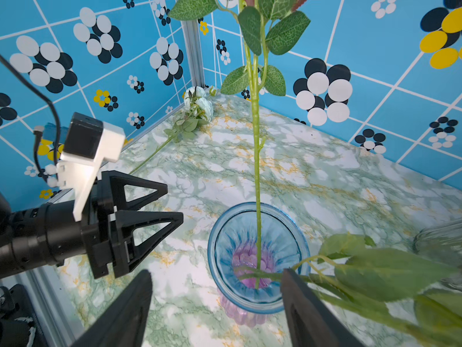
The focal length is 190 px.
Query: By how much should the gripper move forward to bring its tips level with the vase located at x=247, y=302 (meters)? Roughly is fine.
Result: Estimated 0.04 m.
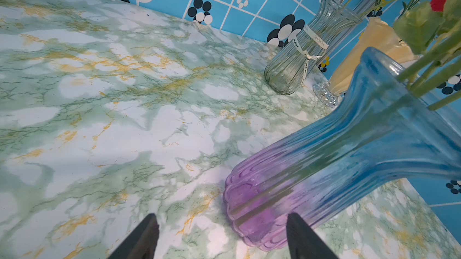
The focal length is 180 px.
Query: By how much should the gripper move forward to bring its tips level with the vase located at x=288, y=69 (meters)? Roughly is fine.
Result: Estimated 0.40 m.
